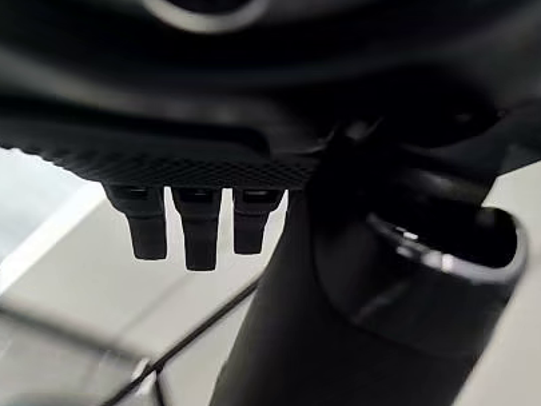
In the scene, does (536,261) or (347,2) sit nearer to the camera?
(347,2)

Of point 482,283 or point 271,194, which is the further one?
point 271,194

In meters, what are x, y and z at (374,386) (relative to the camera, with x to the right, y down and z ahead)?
(0.019, 0.034, 0.072)

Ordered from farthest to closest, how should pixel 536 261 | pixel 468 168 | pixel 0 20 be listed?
pixel 536 261 > pixel 468 168 > pixel 0 20

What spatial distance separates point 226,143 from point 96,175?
0.101 ft

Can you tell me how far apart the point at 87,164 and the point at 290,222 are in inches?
1.58

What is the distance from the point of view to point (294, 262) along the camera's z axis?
77 millimetres

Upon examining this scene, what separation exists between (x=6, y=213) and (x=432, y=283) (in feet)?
3.69

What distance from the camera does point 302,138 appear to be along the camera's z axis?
6.9 cm

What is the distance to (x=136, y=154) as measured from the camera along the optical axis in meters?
0.07

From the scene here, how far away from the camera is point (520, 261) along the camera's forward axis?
0.230 ft

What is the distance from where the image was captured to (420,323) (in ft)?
0.22

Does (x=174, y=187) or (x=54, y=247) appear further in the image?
(x=54, y=247)

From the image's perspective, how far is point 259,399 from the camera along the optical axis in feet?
0.27

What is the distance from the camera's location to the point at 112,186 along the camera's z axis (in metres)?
0.10

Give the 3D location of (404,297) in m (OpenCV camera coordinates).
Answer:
(0.022, 0.015, 0.066)

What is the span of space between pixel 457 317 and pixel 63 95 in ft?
0.23

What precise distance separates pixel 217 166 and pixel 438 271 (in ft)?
0.14

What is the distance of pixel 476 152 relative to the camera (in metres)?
0.07

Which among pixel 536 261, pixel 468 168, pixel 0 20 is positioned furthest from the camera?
pixel 536 261

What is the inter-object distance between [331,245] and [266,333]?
25 mm

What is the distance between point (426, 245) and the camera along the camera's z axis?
2.59 inches

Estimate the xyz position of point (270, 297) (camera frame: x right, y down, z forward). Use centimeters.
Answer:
(0.0, 1.9, 8.1)
